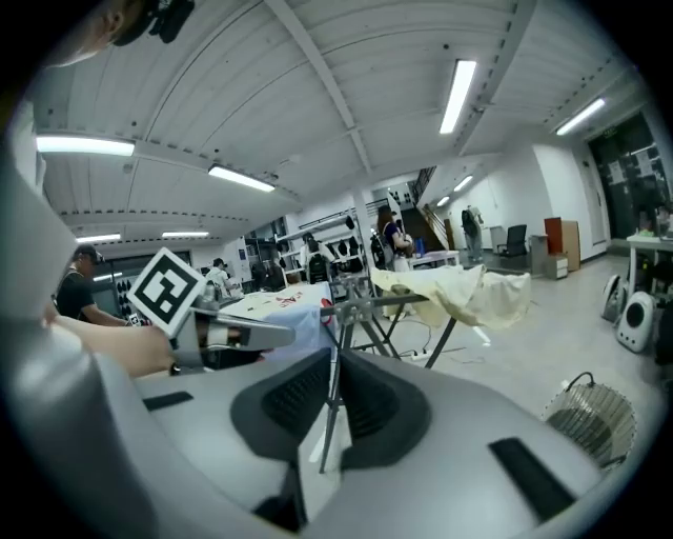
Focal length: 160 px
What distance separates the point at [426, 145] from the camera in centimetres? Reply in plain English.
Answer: The picture puts the point at [426, 145] at a depth of 243 centimeters.
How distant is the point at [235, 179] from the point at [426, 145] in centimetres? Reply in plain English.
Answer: The point at [426, 145] and the point at [235, 179] are 350 centimeters apart.
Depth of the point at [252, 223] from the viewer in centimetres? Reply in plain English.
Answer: The point at [252, 223] is at a depth of 446 centimeters.
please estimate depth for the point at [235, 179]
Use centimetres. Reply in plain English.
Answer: The point at [235, 179] is at a depth of 187 centimeters.
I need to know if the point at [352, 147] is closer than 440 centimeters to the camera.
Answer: Yes.
